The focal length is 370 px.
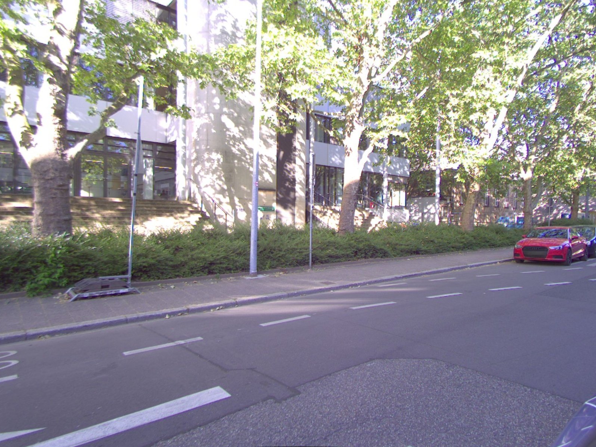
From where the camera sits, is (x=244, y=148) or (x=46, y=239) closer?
(x=46, y=239)

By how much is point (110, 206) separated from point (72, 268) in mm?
8439

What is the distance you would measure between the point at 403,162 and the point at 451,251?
20673 mm

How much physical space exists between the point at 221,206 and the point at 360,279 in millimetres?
10337

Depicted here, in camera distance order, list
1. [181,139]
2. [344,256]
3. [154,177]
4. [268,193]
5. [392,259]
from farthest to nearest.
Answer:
[154,177] → [268,193] → [181,139] → [392,259] → [344,256]

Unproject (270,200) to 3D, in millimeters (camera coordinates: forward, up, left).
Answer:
(19662, 1174, 1447)

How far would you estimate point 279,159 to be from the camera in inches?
787

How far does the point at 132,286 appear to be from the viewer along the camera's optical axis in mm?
7532

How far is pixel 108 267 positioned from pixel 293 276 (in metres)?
4.18

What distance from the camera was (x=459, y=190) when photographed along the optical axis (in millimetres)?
47550

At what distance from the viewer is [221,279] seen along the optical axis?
8756mm

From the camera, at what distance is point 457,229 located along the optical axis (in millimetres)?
18661

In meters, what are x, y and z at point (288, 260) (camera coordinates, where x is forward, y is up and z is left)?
(10.43, -1.01, 0.28)

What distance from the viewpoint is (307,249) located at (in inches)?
425

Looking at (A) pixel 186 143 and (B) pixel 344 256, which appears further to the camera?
(A) pixel 186 143

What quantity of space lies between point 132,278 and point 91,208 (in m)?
7.77

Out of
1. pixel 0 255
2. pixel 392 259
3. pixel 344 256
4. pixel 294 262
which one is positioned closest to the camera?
pixel 0 255

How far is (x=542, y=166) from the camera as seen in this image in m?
24.7

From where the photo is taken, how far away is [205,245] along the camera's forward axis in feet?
32.6

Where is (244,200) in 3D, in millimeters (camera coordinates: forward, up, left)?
(18637, 1095, 2719)

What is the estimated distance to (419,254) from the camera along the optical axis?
1440 centimetres

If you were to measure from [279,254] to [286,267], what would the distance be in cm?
45

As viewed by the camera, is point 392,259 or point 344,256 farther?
point 392,259
